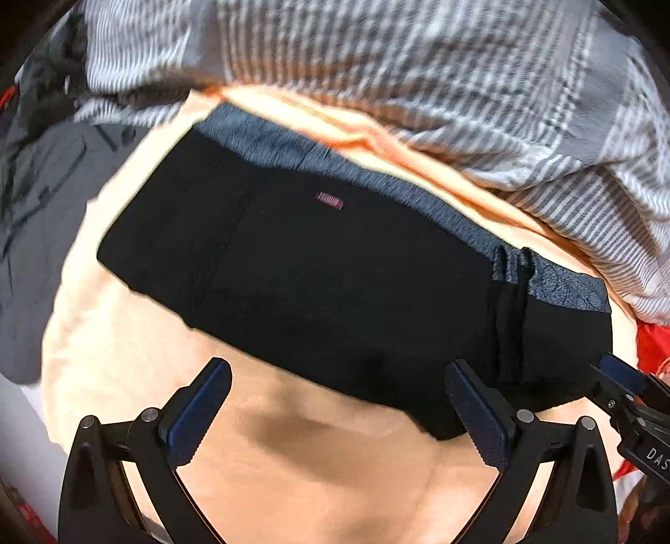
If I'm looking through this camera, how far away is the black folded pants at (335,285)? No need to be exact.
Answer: 20 cm
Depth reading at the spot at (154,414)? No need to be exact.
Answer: 6 cm
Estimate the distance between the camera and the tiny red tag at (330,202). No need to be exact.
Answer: 21 cm
